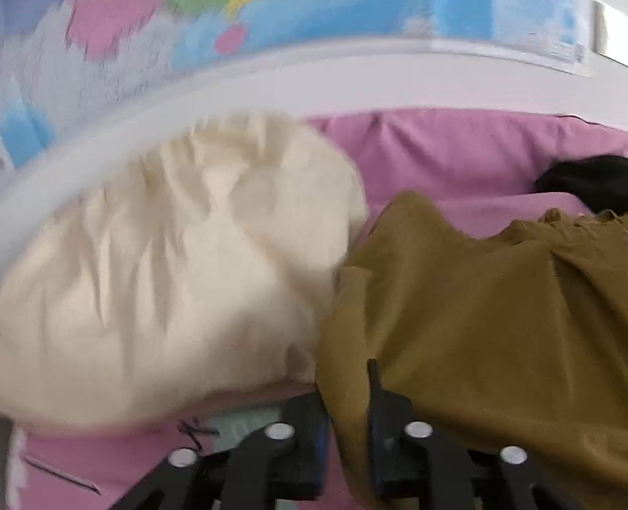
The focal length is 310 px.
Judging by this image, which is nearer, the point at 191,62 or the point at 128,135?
the point at 191,62

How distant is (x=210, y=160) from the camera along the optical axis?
0.707 feet

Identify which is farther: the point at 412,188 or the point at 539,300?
the point at 412,188

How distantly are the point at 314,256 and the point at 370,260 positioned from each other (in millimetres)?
31

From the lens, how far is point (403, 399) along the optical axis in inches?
3.41

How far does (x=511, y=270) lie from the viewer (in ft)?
0.492

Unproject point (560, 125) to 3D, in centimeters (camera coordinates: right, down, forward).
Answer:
(32.3, -19.1, 29.6)

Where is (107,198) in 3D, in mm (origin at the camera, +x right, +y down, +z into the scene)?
(-174, -53, 218)

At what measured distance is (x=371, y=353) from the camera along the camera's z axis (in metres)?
0.122

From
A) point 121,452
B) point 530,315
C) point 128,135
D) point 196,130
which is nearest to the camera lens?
point 530,315

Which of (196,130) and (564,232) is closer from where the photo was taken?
(564,232)

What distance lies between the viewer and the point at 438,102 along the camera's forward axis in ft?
1.017

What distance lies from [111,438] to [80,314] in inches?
3.94

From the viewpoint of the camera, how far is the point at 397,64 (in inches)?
11.14

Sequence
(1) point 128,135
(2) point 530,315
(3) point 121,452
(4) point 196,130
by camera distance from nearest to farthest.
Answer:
(2) point 530,315, (3) point 121,452, (4) point 196,130, (1) point 128,135

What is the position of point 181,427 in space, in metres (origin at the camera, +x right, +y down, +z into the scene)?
(-0.089, 0.108, 0.166)

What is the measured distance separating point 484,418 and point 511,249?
0.111 m

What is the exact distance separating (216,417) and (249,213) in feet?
0.408

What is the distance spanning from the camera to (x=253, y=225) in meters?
0.165

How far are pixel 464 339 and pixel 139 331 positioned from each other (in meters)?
0.154

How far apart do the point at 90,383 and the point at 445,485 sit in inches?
6.72

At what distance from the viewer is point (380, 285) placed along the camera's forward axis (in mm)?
150

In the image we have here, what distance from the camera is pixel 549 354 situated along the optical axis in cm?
11.0
